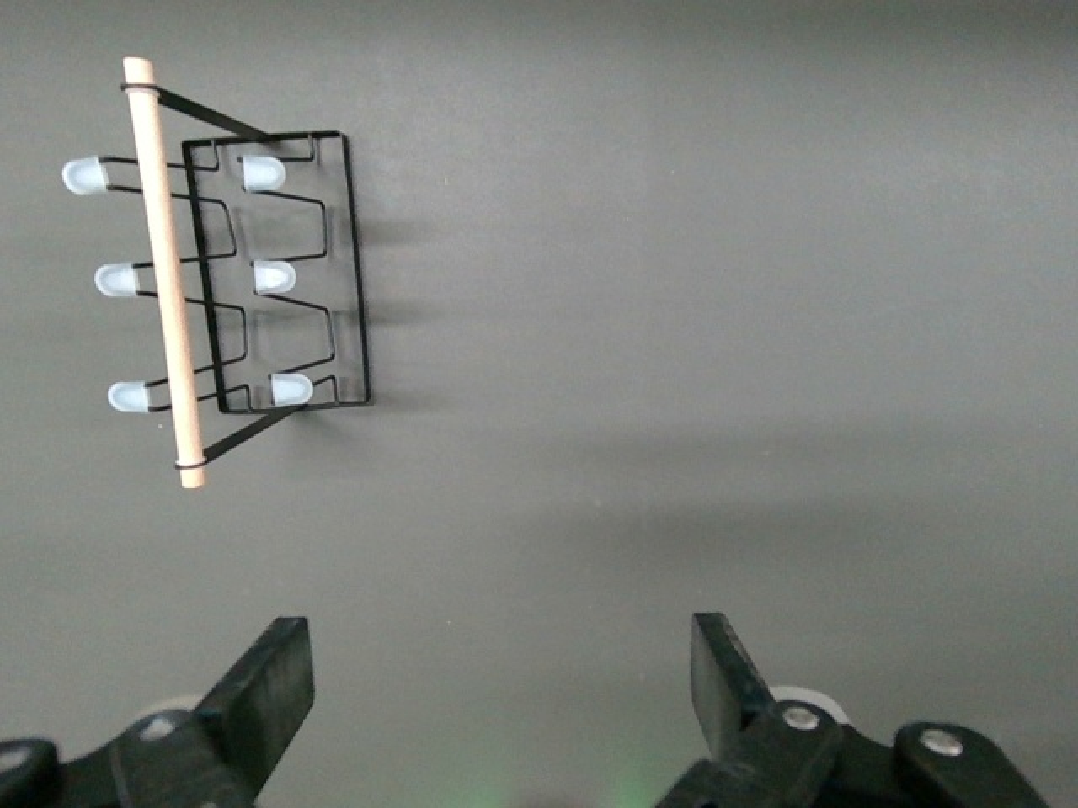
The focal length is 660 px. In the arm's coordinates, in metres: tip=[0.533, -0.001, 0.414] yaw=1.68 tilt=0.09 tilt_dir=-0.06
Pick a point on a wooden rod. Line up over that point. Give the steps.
Wooden rod: pixel (137, 68)
Going straight down, the gripper lands at: (540, 397)
Error right in the picture ≈ -0.194 m
Error up in the picture ≈ 0.205 m
Picture right, in the arm's axes = (cos(yaw), sin(yaw)) = (cos(1.68), sin(1.68)) = (-0.109, 0.994)
Picture up, in the arm's axes = (-sin(yaw), cos(yaw)) = (-0.994, -0.109)
Move = error right * picture right + error up * picture up = -0.194 * (-0.109, 0.994) + 0.205 * (-0.994, -0.109) = (-0.183, -0.215) m
New position = tip + move = (0.533, -0.001) + (-0.183, -0.215) = (0.350, -0.216) m
Length of the move = sqrt((-0.183)^2 + (-0.215)^2) = 0.282 m
Lined up before the move (within 0.02 m)? 0.282 >= 0.02, so no
